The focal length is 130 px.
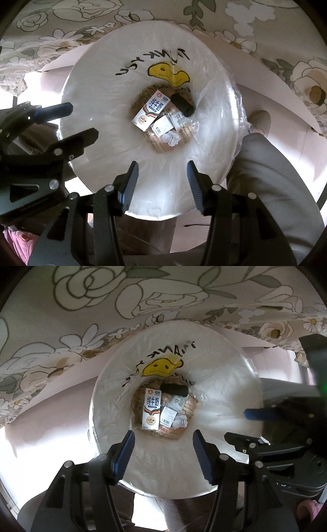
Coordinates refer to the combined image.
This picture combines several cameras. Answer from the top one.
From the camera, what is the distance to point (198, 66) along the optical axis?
13.5 centimetres

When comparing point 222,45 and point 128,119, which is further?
point 128,119

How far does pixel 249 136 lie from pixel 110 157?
339 millimetres

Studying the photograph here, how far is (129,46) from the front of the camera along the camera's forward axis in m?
0.148

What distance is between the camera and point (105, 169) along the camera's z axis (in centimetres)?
20.5

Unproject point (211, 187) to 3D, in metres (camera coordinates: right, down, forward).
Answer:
(0.034, 0.037, 0.077)

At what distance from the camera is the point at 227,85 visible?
0.091m

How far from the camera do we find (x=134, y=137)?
36.0 centimetres

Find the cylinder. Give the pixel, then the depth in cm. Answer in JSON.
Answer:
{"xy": [182, 105], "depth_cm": 31.8}

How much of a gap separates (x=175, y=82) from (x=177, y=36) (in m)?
0.155

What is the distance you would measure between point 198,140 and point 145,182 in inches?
5.39

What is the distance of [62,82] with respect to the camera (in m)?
0.490

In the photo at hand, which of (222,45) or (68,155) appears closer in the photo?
(68,155)

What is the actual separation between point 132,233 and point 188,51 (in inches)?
13.35

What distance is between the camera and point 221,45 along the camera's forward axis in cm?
10.2

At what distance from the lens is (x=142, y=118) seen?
0.343m

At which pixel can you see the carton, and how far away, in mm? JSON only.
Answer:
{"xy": [150, 111], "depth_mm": 342}

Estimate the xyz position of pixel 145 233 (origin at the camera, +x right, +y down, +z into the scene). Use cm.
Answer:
(-3.7, 22.9, 21.9)

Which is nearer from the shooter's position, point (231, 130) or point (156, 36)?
point (231, 130)
